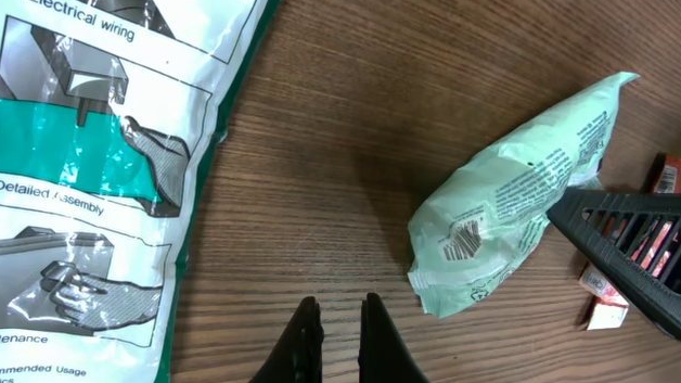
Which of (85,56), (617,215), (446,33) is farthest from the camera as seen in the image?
(617,215)

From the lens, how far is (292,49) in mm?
118

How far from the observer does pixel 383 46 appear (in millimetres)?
131

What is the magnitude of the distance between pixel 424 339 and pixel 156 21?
200 millimetres

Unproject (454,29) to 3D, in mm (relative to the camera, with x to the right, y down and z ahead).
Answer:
(47, -66, 142)

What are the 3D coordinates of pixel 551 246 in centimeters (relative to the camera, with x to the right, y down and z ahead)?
(13.9, 3.6, 23.0)

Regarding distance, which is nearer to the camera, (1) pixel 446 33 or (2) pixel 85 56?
(2) pixel 85 56

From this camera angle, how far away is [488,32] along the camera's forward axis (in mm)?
149

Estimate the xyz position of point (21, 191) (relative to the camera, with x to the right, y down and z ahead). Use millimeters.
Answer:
(-84, 0, 92)

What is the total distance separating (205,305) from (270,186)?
54mm

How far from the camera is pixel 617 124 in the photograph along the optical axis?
0.214 meters

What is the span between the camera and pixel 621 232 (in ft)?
0.543

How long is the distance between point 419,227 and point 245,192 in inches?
3.02

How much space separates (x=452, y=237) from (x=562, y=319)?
0.651 feet

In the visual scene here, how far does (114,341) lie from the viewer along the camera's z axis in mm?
115

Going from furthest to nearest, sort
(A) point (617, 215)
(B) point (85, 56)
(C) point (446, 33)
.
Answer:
(A) point (617, 215)
(C) point (446, 33)
(B) point (85, 56)

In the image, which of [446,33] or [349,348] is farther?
[349,348]

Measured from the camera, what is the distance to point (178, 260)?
114 mm

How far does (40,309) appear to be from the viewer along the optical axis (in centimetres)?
10.2

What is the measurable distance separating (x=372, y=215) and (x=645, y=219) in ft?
0.423

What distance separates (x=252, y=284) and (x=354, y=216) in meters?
0.051

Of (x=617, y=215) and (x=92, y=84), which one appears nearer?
(x=92, y=84)

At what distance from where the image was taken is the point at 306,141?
0.132 metres
